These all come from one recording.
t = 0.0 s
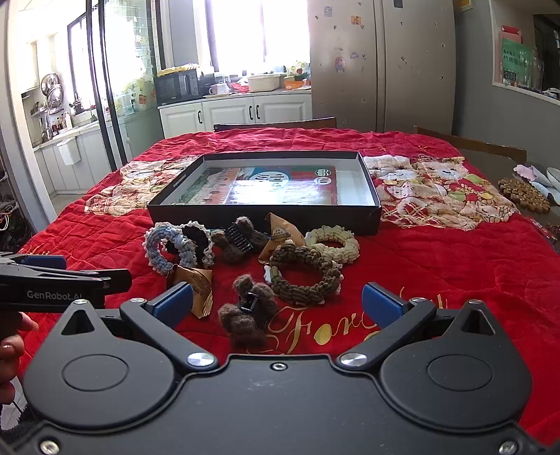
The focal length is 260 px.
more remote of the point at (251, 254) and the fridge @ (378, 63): fridge @ (378, 63)
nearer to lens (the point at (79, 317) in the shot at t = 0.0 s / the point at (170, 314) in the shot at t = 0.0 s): point at (79, 317) in the shot at t = 0.0 s
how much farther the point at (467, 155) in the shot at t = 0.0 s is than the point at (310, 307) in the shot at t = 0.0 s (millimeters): 378
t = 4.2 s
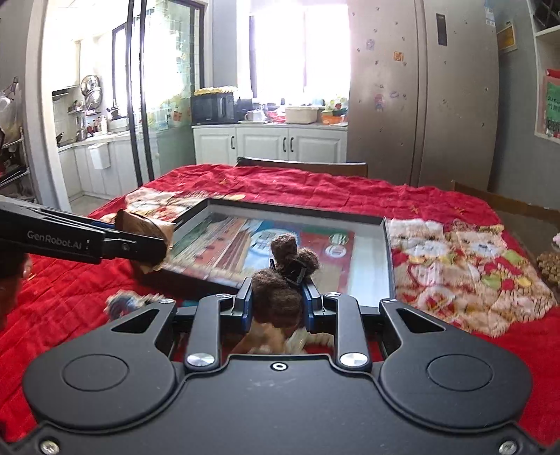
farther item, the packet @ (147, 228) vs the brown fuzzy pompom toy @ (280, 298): packet
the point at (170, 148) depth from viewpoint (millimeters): 2111
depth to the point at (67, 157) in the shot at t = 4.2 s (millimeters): 2672
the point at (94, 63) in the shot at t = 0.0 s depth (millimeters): 1299
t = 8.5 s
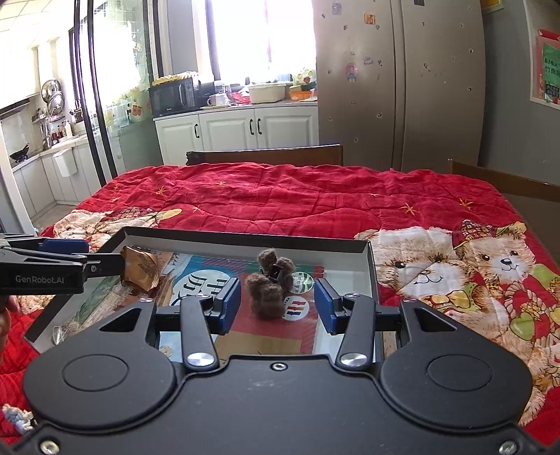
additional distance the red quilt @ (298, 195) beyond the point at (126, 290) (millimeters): 169
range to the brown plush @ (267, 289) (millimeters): 201
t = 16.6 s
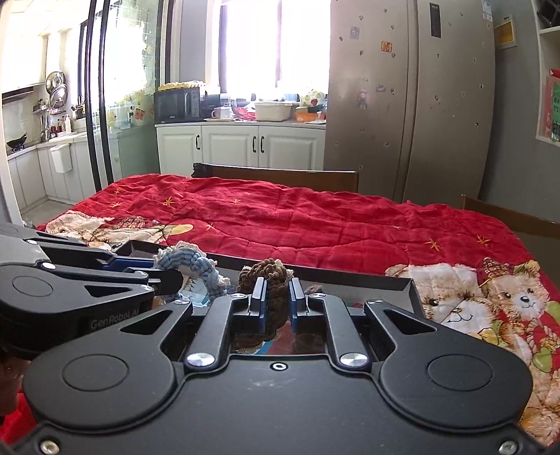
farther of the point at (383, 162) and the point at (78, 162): point at (78, 162)
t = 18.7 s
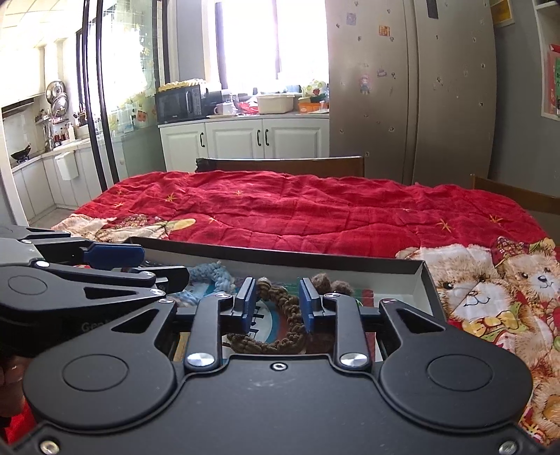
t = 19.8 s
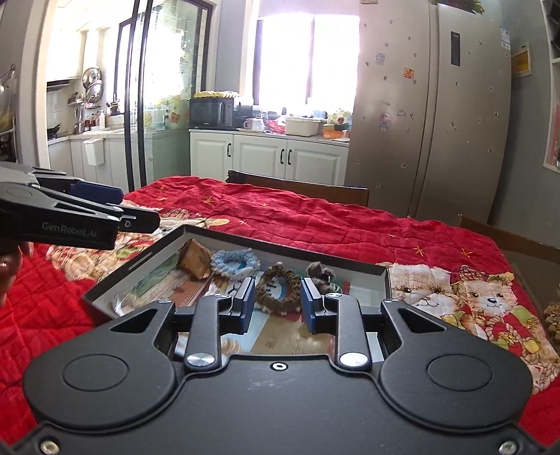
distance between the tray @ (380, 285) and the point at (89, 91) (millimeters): 4189
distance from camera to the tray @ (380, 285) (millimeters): 326
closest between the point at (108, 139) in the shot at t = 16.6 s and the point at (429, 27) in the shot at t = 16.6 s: point at (429, 27) in the shot at t = 16.6 s
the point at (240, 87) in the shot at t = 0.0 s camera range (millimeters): 1984
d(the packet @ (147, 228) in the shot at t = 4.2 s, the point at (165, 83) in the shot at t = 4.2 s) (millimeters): 2302
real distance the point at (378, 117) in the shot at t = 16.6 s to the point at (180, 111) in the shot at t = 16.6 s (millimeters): 1445
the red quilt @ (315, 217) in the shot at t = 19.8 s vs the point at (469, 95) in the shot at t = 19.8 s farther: point at (469, 95) in the shot at t = 19.8 s
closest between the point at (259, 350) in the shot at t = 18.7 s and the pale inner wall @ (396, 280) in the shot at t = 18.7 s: point at (259, 350) in the shot at t = 18.7 s
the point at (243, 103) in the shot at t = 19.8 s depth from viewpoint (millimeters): 1998
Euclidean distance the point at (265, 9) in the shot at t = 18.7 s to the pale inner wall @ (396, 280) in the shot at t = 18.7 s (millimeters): 2357
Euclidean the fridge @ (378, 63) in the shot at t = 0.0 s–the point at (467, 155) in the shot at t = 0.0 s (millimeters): 948
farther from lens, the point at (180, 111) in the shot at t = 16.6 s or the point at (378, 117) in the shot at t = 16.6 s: point at (180, 111) in the shot at t = 16.6 s
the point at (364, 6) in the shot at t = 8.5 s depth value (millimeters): 881
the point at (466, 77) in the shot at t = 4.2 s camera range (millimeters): 990
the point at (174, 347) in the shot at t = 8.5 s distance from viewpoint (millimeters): 197
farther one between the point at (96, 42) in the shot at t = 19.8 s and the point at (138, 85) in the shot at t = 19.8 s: point at (96, 42) in the shot at t = 19.8 s
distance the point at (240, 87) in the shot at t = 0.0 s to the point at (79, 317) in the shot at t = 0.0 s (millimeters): 2251
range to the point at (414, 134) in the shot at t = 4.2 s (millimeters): 1253
